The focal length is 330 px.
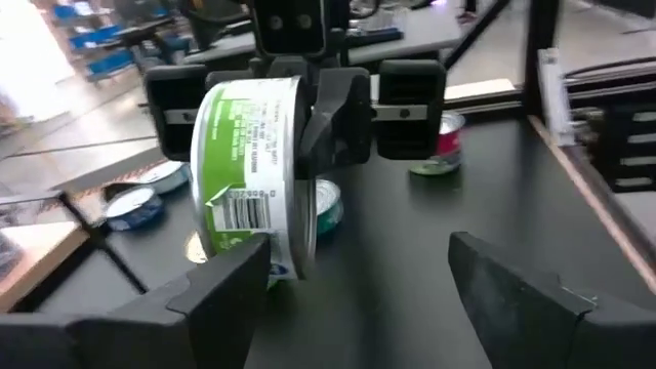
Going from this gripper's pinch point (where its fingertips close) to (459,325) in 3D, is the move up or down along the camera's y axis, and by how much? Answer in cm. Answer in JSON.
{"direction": "down", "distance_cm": 10.3}

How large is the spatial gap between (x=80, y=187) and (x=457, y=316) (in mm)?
3406

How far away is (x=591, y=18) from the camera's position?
347.2cm

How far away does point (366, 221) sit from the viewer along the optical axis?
432mm

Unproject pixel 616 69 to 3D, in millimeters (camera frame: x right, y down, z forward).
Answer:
(502, -208, 578)

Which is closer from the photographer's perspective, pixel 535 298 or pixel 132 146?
pixel 535 298

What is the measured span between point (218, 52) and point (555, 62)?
33.06 inches

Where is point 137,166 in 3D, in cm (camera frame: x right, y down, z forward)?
(-170.0, -18.5, 290.4)

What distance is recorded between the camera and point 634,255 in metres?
0.306

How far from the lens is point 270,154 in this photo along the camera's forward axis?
104 millimetres

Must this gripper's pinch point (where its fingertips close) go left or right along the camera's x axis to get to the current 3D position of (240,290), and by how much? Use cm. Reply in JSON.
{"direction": "left", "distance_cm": 3.2}

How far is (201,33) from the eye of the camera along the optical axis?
39.42 inches

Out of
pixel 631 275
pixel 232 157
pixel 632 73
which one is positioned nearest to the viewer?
pixel 232 157

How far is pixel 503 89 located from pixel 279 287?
0.557 metres

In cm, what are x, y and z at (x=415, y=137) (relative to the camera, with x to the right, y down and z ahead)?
(5.7, -3.3, 22.2)

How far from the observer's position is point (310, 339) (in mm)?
315

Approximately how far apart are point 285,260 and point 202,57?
1.020 m

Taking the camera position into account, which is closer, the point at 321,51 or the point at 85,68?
the point at 321,51

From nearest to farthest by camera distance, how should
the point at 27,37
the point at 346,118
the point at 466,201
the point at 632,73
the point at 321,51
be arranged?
1. the point at 346,118
2. the point at 321,51
3. the point at 466,201
4. the point at 632,73
5. the point at 27,37

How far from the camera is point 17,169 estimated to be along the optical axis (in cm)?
353.0

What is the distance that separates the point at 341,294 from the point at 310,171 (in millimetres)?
246

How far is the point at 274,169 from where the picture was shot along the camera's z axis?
103 millimetres

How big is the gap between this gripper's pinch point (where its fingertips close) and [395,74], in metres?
0.124

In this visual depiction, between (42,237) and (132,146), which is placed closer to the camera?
(42,237)

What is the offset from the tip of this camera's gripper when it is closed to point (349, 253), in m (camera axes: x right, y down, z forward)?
(0.011, 0.059, 0.284)

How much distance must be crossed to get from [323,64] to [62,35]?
6.067 metres

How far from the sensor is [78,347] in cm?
3.5
